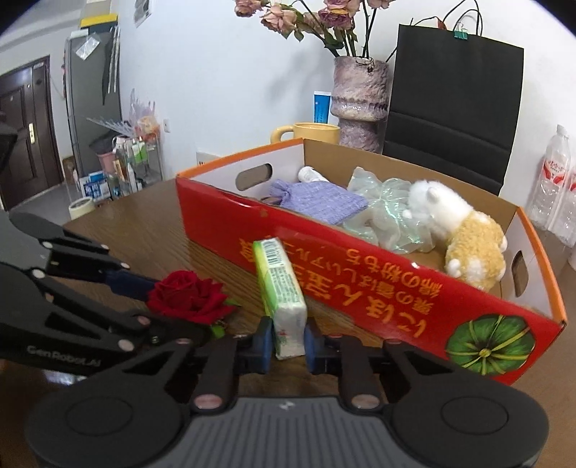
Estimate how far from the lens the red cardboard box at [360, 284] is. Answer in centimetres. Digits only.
16.2
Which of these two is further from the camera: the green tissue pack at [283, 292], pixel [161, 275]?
pixel [161, 275]
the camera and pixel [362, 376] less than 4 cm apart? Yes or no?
No
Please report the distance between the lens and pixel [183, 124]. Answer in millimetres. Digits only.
1223
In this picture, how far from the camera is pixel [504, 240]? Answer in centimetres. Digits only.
20.3
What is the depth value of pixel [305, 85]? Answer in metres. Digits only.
0.675
